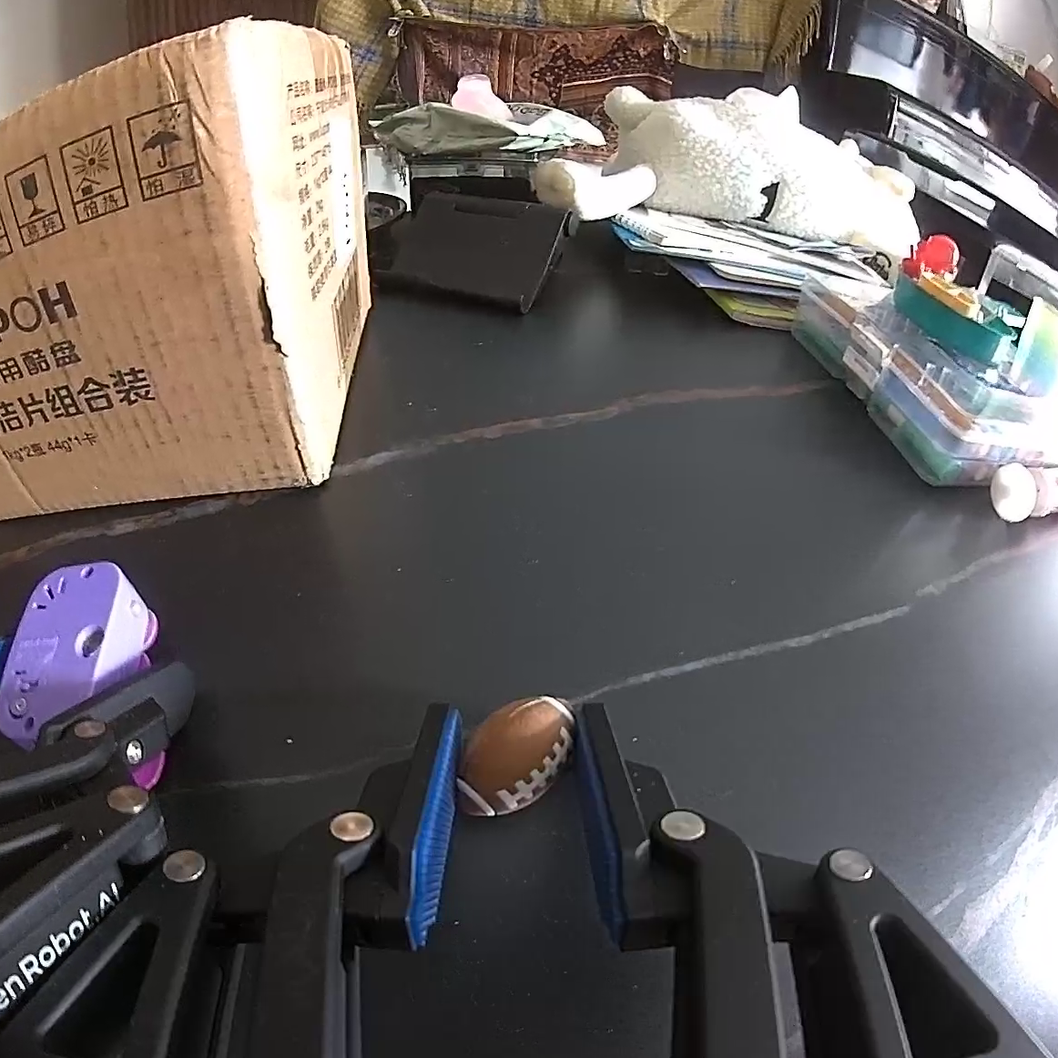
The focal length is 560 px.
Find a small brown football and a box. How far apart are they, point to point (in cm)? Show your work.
Small brown football: pixel (518, 750), depth ≈ 10.9 cm
Box: pixel (118, 299), depth ≈ 11.2 cm
Gap in the image plane ≈ 15.6 cm
Depth gap = 11.2 - 10.9 = 0.3 cm
Straight-line distance = √(gap in the image plane² + depth gap²) = √(15.6² + 0.3²) = 15.6 cm
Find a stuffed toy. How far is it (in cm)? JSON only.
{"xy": [740, 158], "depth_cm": 28.8}
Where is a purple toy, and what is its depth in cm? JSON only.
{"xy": [83, 635], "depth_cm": 11.4}
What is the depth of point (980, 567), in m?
0.17
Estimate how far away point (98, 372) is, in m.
0.13
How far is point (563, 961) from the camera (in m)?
0.10
